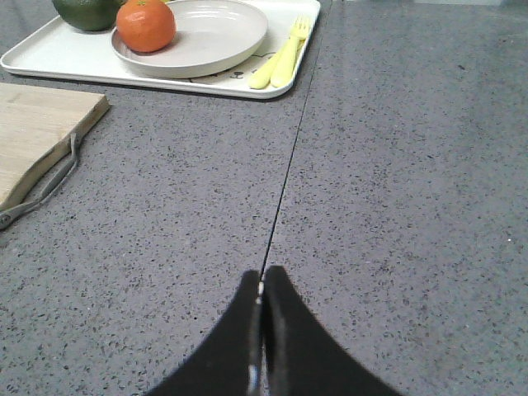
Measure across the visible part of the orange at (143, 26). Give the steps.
Real span ≈ 7.0 cm
Opposite edges: (116, 26), (175, 26)
Span in pixels = 175 - 116 = 59 px
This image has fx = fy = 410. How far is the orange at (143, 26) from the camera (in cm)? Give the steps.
Depth = focal length * real span / span in pixels = 410 * 7.0 / 59 = 48.6 cm
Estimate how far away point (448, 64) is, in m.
0.48
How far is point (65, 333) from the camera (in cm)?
26.6
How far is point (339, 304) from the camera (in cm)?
27.0
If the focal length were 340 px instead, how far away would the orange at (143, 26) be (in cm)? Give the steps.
Depth = focal length * real span / span in pixels = 340 * 7.0 / 59 = 40.3 cm
